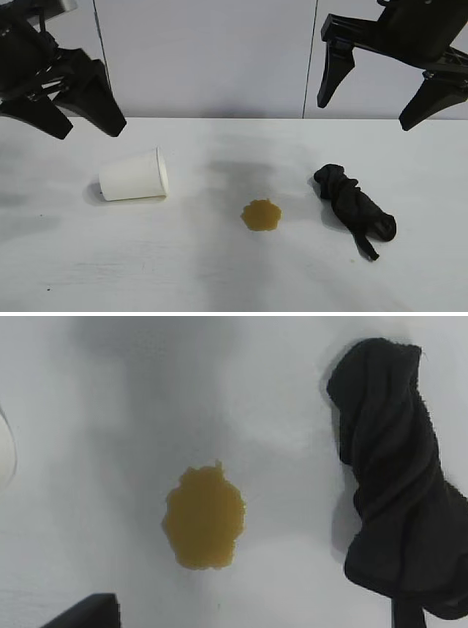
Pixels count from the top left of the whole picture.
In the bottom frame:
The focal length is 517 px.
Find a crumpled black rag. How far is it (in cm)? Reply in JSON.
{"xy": [401, 507], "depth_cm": 23.5}
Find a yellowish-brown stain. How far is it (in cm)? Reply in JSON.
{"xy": [204, 517], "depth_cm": 29.2}
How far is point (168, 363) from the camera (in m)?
0.291
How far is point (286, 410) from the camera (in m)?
0.277
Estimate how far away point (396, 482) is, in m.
0.234
